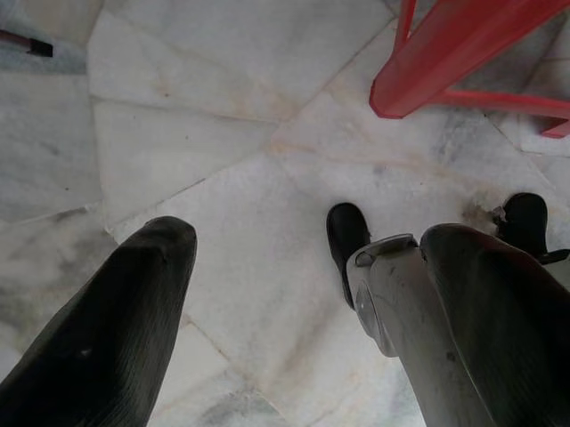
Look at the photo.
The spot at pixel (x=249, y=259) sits 654 millimetres from the camera.
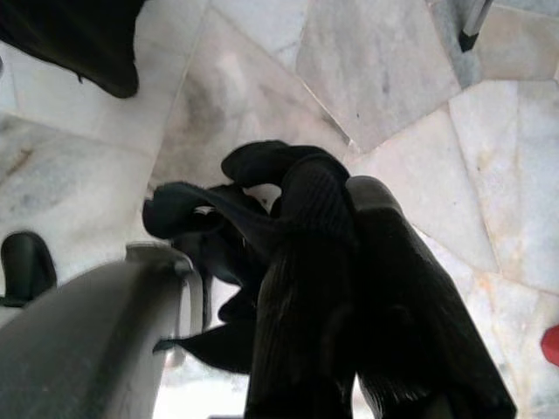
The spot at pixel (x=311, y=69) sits 647 millimetres from the camera.
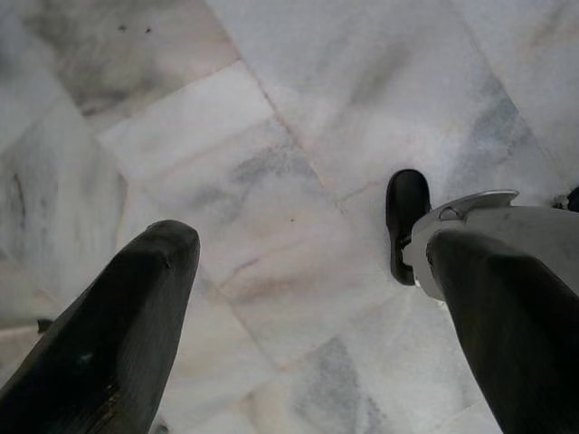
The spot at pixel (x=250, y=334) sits 688 millimetres from the camera.
